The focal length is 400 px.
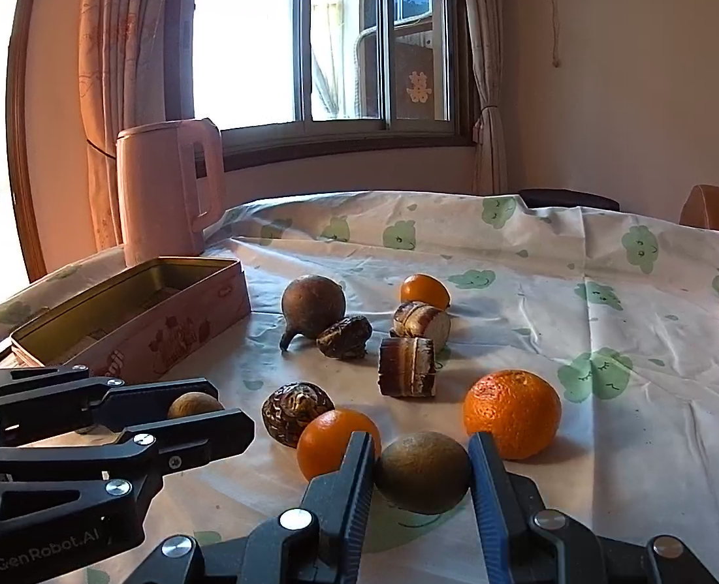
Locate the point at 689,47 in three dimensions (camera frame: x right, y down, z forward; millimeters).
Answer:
(1758, -1507, 1370)

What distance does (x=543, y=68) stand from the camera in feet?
6.883

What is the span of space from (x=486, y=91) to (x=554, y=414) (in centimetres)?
242.6

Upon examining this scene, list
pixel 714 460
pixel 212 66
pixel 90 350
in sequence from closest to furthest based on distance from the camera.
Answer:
pixel 714 460 → pixel 90 350 → pixel 212 66

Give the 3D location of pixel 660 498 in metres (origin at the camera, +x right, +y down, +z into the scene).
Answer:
(0.130, 0.089, 0.121)

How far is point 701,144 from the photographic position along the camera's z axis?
153.6 cm

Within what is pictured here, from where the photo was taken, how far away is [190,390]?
0.162 metres

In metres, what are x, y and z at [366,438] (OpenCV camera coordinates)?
(0.001, 0.042, 0.111)

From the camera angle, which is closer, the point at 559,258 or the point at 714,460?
the point at 714,460

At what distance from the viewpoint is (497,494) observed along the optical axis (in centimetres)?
7.8

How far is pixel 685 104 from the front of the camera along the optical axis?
1.528m

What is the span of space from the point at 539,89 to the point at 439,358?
2594 mm

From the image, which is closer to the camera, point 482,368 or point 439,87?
point 482,368

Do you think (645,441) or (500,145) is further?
(500,145)

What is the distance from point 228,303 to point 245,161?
47.09 inches

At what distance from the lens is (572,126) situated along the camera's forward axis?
2104mm

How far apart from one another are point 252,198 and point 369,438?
4.713ft

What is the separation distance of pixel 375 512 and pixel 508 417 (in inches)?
2.73

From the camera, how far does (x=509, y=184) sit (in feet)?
8.206

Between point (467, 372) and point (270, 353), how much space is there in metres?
0.140

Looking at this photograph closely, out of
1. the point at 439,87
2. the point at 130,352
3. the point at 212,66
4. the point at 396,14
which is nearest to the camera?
the point at 130,352

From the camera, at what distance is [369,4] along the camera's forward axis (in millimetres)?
1685

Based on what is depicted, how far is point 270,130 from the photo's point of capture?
4.819ft
